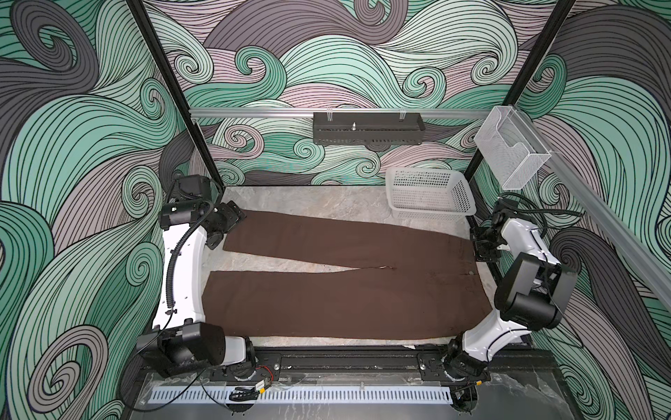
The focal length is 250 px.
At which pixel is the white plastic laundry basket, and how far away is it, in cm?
(413, 194), 121.6 cm
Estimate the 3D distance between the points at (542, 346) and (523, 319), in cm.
50.8
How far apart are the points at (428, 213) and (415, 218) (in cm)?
6.7
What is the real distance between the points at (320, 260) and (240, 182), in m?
0.612
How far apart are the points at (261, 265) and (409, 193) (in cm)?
74.7
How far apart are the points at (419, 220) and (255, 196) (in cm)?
76.1
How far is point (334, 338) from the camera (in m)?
0.801
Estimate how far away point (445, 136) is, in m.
1.092
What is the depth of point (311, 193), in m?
1.230
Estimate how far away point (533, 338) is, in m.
0.847
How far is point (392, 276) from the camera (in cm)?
92.6
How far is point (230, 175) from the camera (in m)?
1.244
